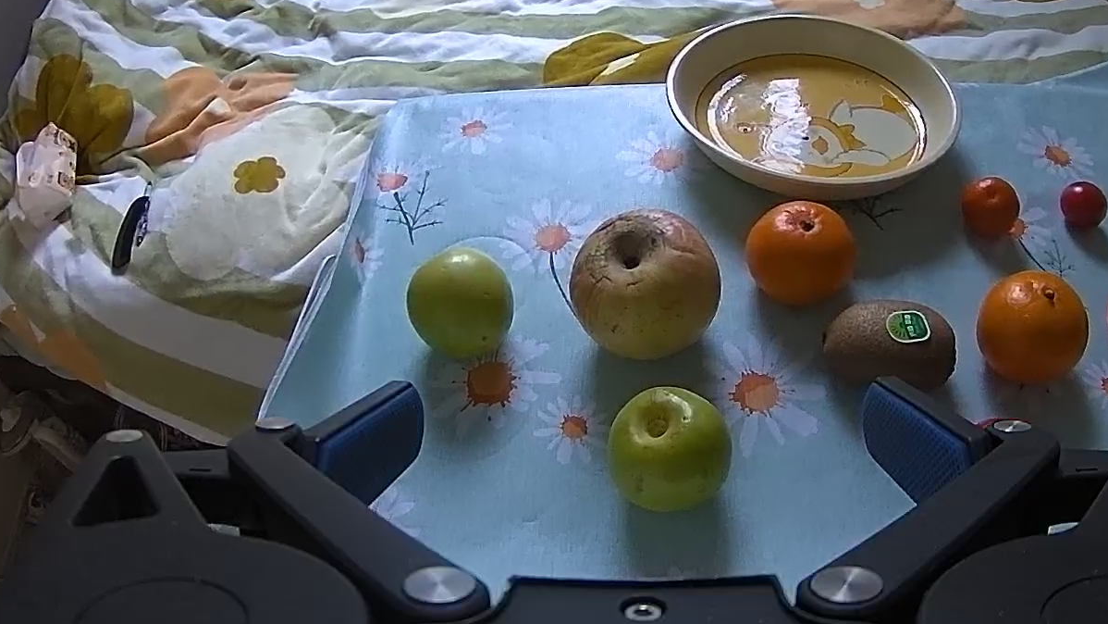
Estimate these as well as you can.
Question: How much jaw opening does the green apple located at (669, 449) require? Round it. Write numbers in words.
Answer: two inches

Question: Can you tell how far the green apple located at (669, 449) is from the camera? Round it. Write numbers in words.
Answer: ten inches

